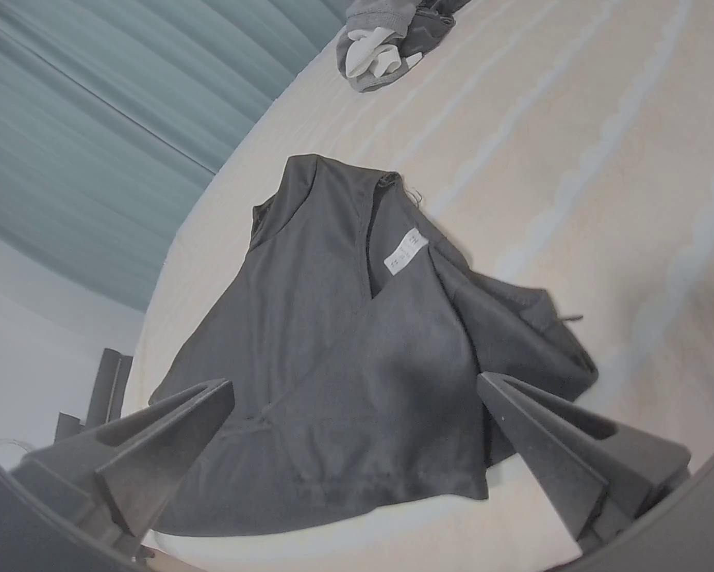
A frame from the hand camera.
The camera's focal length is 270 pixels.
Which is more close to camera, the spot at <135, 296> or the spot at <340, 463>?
The spot at <340, 463>
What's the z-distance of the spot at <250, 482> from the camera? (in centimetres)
19.1 centimetres
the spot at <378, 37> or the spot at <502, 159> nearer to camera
The spot at <502, 159>
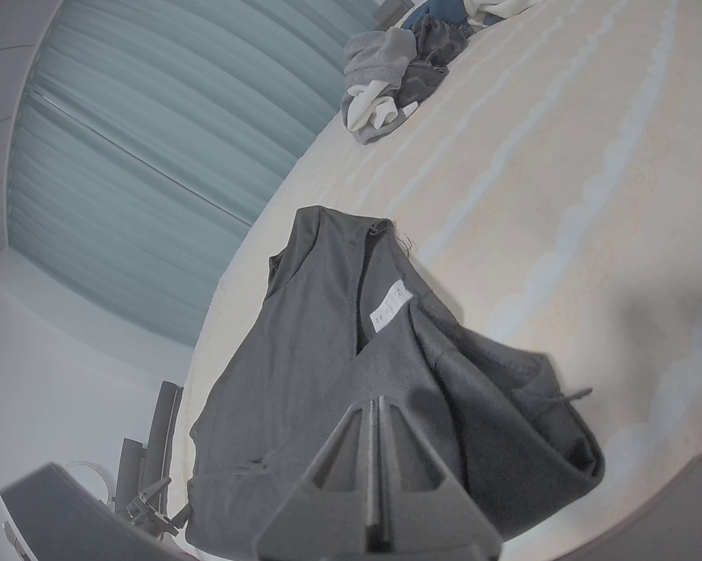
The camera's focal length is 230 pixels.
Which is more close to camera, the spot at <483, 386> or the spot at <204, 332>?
The spot at <483, 386>
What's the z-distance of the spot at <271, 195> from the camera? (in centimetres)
154.7 centimetres
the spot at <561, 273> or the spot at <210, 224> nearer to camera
The spot at <561, 273>
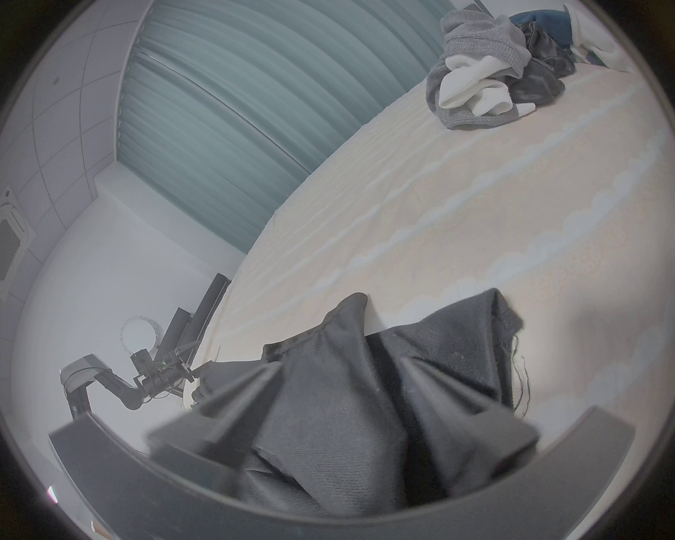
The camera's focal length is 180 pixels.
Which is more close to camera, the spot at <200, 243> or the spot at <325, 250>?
The spot at <325, 250>
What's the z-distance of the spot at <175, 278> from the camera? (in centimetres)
180.5 centimetres
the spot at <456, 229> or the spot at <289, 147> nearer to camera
The spot at <456, 229>
